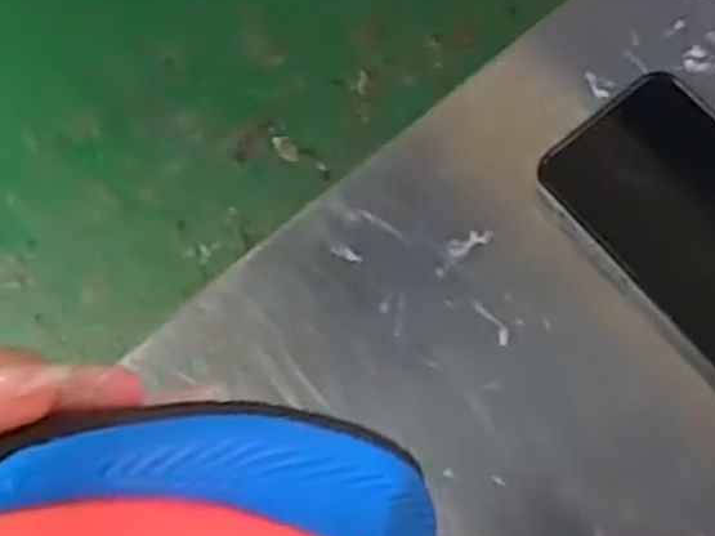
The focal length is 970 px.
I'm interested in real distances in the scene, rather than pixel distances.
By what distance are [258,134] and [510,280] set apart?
0.150 meters

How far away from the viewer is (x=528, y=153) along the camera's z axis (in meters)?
0.393

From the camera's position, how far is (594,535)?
33.4cm

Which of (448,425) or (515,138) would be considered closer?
(448,425)

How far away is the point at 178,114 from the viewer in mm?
477

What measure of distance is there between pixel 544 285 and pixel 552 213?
0.030m

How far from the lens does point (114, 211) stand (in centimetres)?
46.7

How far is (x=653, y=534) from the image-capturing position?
1.079ft

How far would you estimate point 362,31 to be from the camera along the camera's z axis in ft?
1.544

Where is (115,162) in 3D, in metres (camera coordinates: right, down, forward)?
(-0.105, -0.048, 0.475)

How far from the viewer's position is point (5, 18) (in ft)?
1.706

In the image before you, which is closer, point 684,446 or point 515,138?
point 684,446

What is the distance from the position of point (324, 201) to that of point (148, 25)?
15.4 cm

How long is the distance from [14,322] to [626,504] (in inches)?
10.87

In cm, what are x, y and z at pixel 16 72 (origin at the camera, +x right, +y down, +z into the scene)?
(-15.7, -9.3, 50.6)

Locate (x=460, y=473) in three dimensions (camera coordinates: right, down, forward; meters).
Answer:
(0.040, 0.076, 0.354)

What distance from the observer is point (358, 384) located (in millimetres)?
376

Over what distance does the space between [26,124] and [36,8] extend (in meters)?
0.065

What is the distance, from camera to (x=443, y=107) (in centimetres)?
42.0

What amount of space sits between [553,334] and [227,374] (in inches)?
5.01
